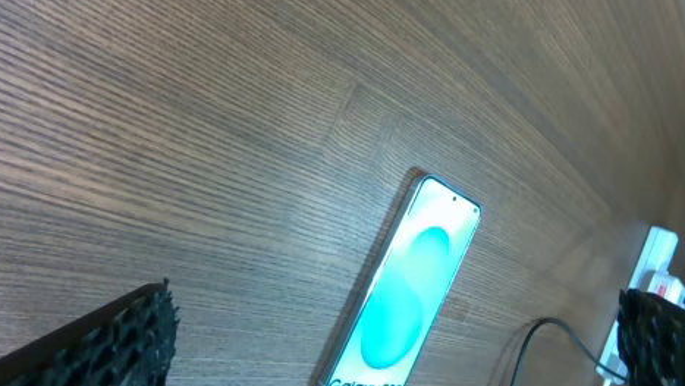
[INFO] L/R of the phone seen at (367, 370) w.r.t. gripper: left
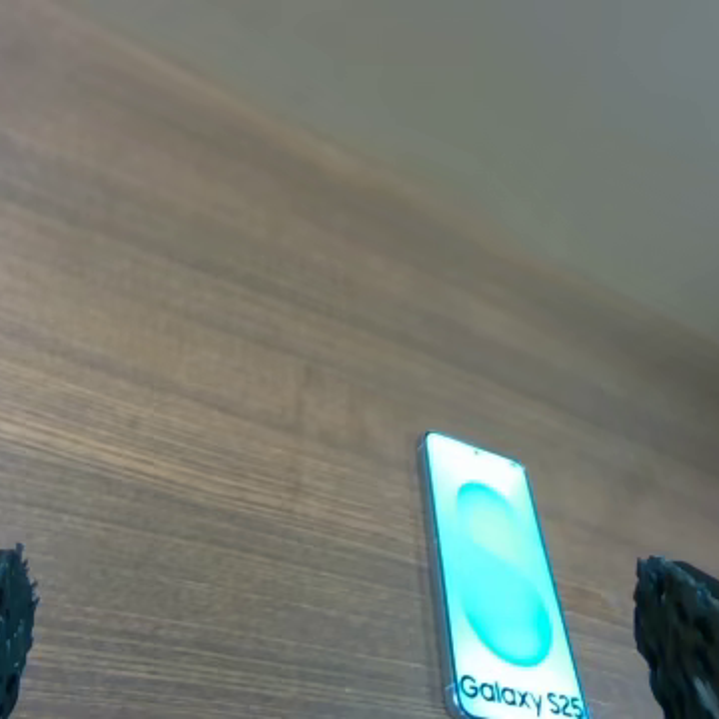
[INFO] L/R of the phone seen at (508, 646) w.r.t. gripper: right
